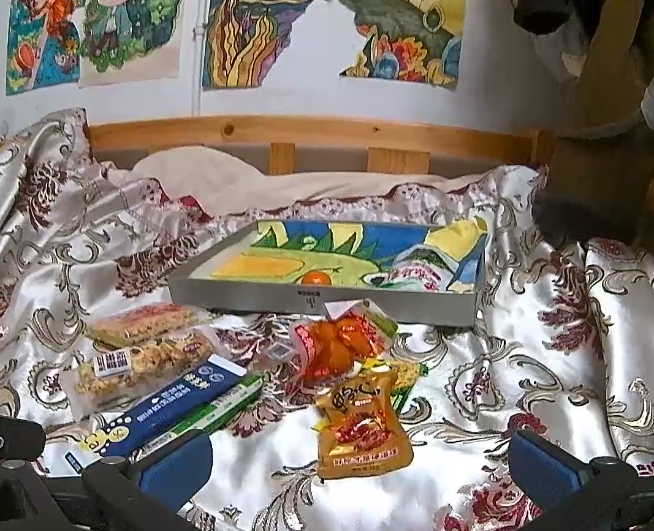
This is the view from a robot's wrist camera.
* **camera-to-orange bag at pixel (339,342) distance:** 15.9 inches
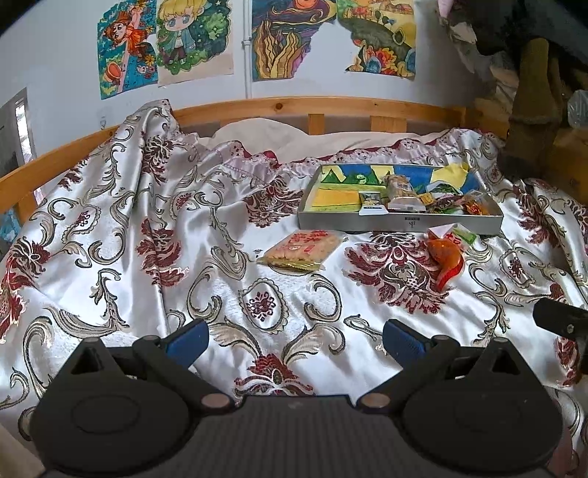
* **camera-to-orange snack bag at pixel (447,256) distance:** 13.2 inches
